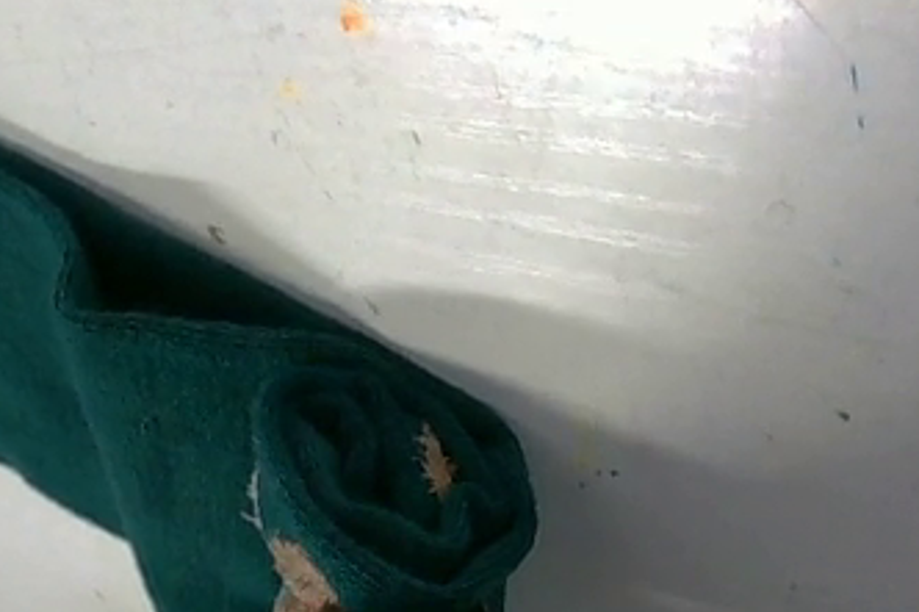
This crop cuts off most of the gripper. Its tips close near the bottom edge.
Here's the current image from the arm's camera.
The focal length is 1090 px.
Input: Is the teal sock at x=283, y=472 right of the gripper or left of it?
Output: Left.
